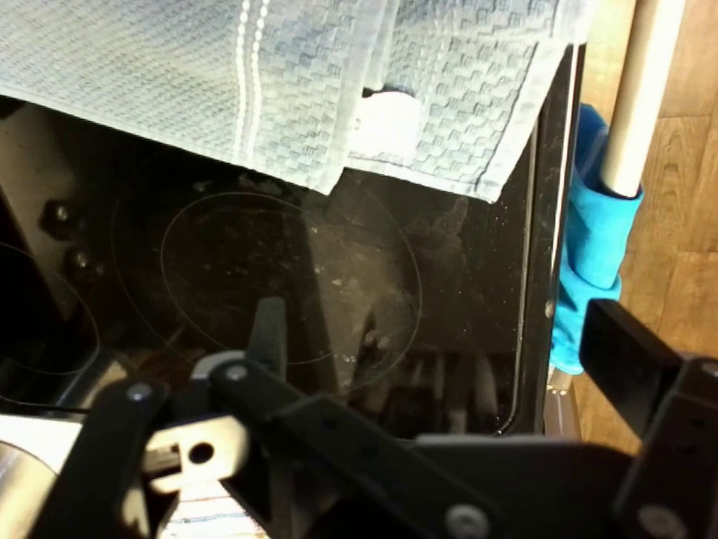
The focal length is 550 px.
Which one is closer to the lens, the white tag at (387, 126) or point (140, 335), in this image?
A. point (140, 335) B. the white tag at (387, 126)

B

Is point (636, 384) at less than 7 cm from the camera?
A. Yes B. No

B

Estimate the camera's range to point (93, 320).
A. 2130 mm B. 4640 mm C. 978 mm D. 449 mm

D

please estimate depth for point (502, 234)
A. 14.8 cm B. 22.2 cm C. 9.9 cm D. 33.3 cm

D

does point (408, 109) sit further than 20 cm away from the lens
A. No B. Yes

B

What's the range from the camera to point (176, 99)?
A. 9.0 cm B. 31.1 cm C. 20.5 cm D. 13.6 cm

B

